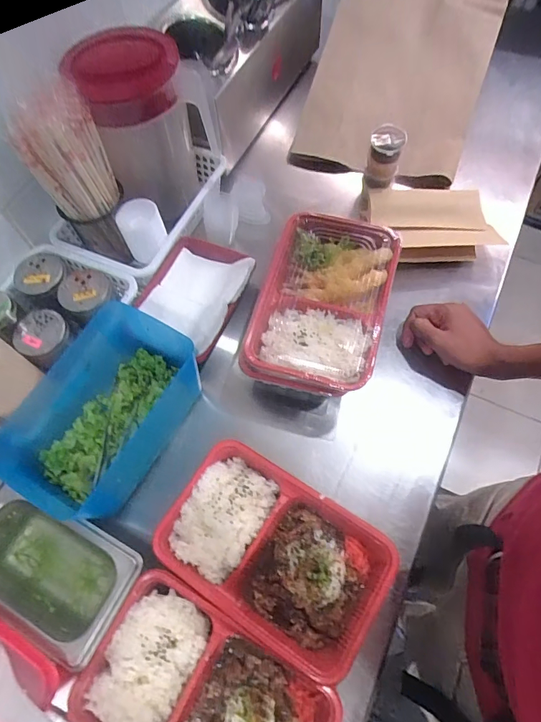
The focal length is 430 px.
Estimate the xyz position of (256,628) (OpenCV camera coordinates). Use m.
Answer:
(-0.014, 0.252, 0.401)

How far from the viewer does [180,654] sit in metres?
0.390

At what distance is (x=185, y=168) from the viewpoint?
0.631 meters

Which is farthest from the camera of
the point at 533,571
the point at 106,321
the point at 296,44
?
the point at 296,44

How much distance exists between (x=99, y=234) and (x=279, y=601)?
1.636 feet

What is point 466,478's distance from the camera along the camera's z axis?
4.143 feet

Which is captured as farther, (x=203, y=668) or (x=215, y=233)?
(x=215, y=233)

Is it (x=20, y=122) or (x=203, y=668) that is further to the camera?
(x=20, y=122)

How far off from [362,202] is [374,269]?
22.0 centimetres

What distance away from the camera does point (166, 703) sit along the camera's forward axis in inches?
14.79

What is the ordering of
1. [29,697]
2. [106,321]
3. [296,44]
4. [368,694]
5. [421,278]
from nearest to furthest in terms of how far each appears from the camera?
[29,697] → [368,694] → [106,321] → [421,278] → [296,44]

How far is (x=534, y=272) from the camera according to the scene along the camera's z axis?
1492 mm

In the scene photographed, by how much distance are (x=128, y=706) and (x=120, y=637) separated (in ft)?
0.178

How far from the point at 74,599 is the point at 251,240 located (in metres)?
0.522

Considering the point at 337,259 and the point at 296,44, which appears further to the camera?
the point at 296,44

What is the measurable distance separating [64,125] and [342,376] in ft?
1.302

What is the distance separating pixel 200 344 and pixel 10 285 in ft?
0.834

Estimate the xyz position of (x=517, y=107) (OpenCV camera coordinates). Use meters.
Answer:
(0.440, -0.452, 0.775)

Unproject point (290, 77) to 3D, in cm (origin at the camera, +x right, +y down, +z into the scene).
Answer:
(3.8, -54.5, 82.7)

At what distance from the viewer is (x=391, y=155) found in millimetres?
599

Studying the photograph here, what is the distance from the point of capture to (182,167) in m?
0.617

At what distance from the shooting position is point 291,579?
0.433 m

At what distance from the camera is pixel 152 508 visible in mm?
508
